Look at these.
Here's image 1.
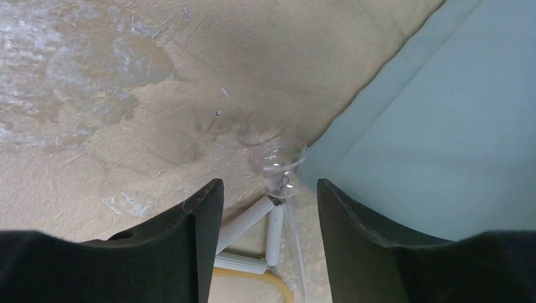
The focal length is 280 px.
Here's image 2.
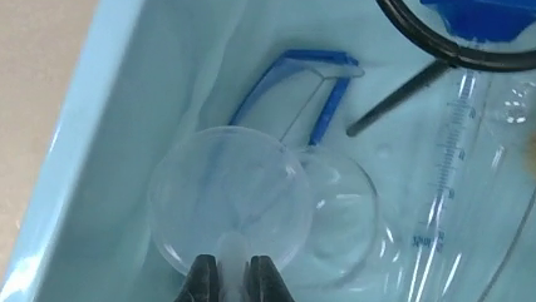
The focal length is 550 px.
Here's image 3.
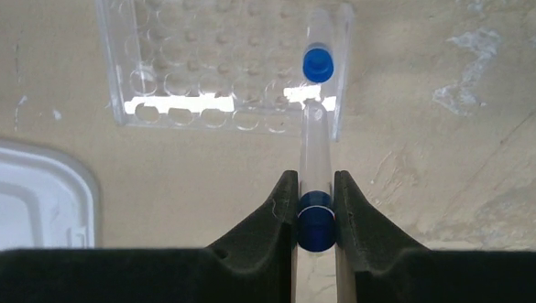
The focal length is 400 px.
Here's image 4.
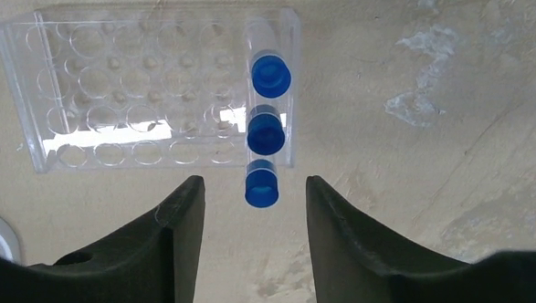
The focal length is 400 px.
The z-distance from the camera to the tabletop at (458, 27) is 21.3 centimeters.
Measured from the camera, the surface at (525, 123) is 24.5 centimeters away.
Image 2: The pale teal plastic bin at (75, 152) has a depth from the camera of 14.0 centimeters.
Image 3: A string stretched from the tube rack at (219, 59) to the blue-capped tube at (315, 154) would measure 13.2 centimeters.
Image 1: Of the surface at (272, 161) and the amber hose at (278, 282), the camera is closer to the surface at (272, 161).
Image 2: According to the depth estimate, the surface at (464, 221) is 27.7 centimeters from the camera.
